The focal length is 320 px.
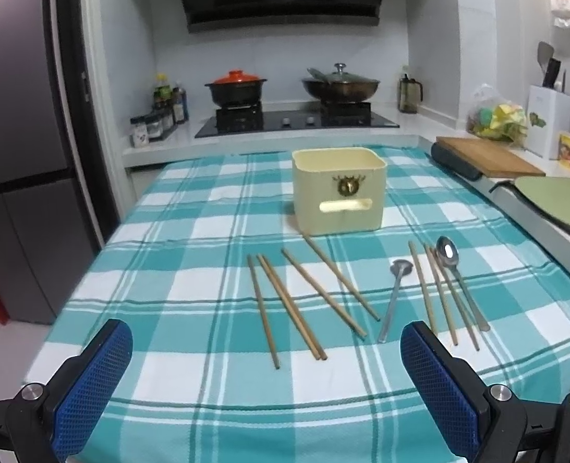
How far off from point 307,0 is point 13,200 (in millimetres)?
1495

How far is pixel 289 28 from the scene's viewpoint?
1.306 meters

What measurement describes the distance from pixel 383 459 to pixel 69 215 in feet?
3.990

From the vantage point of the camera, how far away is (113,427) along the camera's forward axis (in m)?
0.252

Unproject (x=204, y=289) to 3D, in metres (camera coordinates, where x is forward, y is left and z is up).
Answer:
(0.462, 0.118, -0.086)

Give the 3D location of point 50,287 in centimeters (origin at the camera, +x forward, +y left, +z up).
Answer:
(117.4, 106.4, -25.6)

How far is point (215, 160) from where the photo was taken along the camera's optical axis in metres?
0.979

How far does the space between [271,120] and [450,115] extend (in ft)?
2.435

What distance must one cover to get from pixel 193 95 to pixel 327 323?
4.560ft

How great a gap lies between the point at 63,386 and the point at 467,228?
673mm

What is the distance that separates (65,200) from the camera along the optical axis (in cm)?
98.0

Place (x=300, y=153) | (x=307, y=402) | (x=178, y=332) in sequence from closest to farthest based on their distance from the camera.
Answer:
(x=307, y=402) → (x=178, y=332) → (x=300, y=153)

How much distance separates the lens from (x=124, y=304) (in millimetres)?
429

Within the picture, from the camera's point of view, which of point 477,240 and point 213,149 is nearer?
point 477,240

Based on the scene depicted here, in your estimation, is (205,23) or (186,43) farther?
(186,43)

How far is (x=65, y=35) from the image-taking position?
26.92 inches

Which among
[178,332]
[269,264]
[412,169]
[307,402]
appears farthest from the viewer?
[412,169]

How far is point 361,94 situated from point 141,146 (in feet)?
2.783

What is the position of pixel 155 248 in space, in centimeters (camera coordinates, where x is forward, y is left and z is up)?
(56.3, 23.9, -3.2)

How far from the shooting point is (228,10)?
114.6cm

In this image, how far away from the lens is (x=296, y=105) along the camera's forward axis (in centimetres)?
148.5

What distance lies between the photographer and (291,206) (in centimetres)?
68.9

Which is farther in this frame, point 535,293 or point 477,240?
point 477,240
